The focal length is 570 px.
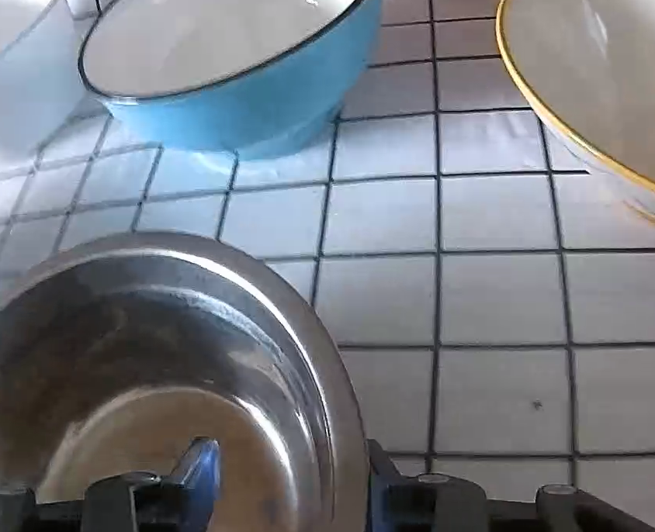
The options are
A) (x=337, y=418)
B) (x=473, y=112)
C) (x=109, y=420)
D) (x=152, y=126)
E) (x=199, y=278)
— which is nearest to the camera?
(x=337, y=418)

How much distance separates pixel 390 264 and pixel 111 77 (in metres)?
0.149

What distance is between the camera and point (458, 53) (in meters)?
0.285

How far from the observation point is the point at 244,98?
8.23 inches

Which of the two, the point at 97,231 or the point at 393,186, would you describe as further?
the point at 97,231

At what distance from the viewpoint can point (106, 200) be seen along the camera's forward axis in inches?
11.41

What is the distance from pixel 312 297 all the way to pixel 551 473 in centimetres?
11.1

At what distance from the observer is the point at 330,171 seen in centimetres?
26.0

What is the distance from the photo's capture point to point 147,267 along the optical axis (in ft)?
0.535

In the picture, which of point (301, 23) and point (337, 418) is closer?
point (337, 418)

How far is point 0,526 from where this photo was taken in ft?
0.224

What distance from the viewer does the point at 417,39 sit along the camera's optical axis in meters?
0.299

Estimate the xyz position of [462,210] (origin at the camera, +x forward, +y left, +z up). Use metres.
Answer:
(0.232, -0.055, 0.023)

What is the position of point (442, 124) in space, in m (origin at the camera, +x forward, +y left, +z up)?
(0.260, -0.053, 0.065)

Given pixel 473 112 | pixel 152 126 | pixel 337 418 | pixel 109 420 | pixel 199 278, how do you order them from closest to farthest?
pixel 337 418, pixel 199 278, pixel 109 420, pixel 152 126, pixel 473 112

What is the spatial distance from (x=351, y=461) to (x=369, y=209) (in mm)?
144

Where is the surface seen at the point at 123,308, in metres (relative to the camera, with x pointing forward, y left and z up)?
(0.175, 0.064, -0.013)

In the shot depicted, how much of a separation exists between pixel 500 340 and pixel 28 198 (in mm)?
272

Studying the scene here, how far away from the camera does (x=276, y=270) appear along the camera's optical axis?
23.8 centimetres

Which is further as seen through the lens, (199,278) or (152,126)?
(152,126)

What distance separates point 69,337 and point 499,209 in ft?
0.554

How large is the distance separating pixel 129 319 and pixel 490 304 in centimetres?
12.5

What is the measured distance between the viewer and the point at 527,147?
24.1 cm
